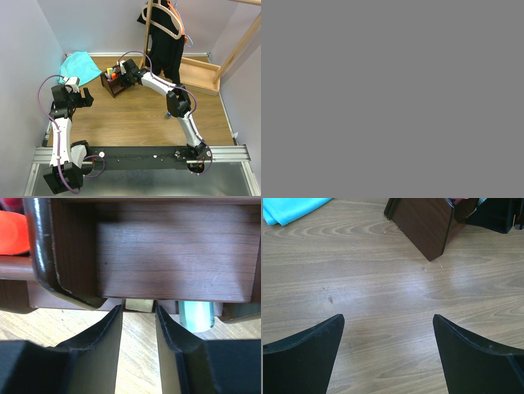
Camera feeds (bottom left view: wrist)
Is the target, the desk organizer at (x=177, y=252), left or right of where the fingers are?

Right.

